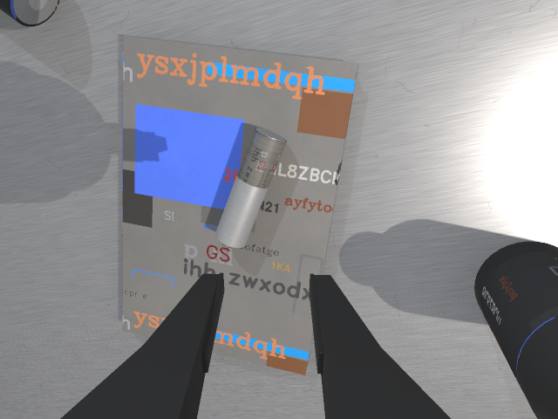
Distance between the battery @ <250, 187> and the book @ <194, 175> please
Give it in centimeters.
4.3
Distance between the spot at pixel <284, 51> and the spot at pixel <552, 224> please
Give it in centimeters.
17.0
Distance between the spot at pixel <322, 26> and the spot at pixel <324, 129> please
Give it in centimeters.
5.3
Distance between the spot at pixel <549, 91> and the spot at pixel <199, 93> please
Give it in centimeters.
17.8
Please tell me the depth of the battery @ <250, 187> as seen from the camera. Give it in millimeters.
214
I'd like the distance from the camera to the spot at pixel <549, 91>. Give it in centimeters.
20.0
